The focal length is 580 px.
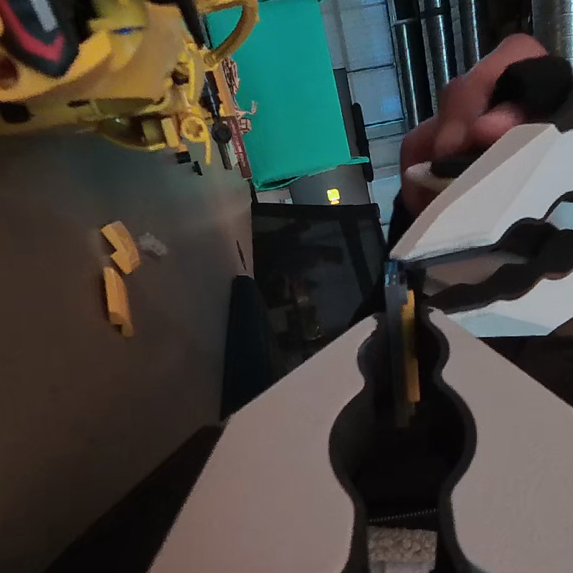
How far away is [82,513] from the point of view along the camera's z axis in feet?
0.444

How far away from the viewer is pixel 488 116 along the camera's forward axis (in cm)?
19.3

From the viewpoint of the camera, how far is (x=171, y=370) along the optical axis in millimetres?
244

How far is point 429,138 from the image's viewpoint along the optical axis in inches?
9.14

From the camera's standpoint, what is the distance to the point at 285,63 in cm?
146.9

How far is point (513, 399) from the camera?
9.3 cm

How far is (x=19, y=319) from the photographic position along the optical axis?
0.459 ft

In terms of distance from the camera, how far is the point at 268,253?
5.000 ft
